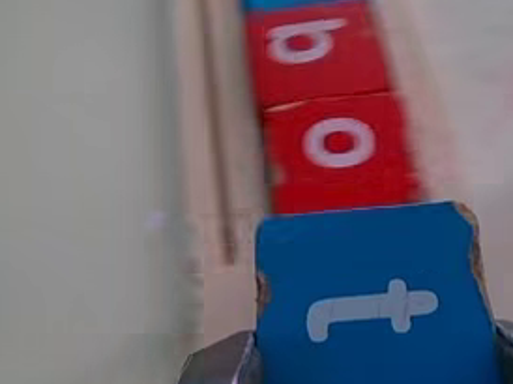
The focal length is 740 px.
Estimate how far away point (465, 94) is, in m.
0.190
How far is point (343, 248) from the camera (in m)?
0.105
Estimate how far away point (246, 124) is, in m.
0.188
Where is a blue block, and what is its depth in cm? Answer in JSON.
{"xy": [379, 324], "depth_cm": 9.9}
